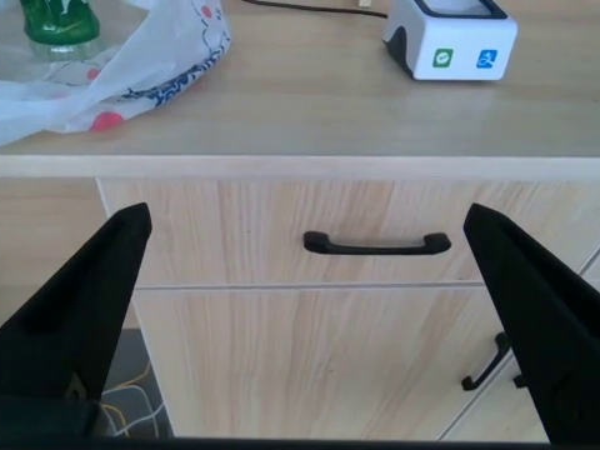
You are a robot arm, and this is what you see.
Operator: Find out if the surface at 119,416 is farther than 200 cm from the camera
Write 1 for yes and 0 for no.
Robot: 0
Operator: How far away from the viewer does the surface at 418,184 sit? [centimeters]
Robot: Somewhere near 33.6 cm.
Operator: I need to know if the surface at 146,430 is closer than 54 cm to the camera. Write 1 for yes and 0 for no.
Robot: 0
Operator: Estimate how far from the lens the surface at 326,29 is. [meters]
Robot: That's 0.518 m.
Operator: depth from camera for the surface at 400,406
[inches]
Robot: Roughly 24.0 in from the viewpoint.
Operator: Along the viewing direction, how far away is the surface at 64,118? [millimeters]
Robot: It's about 280 mm away.
